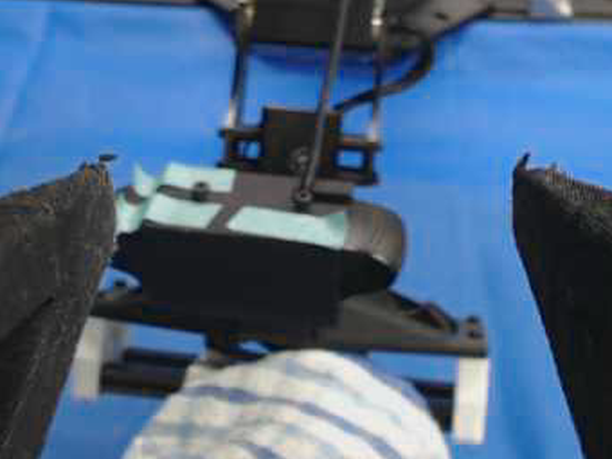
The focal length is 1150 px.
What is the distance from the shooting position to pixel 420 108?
700 mm

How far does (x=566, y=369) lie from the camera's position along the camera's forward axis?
5.68 inches

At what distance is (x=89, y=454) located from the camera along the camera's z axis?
49.1 centimetres

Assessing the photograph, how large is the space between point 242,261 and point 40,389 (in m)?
0.20

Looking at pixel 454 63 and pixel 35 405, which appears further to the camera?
pixel 454 63

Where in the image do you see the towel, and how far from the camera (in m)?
(281, 454), 0.326 m

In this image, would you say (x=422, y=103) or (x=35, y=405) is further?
(x=422, y=103)

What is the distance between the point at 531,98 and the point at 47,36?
0.32m

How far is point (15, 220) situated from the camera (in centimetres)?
13.2

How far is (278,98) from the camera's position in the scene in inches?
27.67

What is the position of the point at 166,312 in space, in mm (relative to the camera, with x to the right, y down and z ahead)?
(-44, 26, 366)

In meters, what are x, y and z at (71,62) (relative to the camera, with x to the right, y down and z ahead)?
(-0.150, -0.107, 0.726)

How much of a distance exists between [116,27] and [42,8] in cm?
5.7

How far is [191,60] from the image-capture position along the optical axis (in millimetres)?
733

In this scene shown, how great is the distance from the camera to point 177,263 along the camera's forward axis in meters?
0.34

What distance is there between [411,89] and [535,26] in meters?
0.12

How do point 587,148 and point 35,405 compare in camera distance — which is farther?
point 587,148

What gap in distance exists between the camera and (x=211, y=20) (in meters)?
0.77
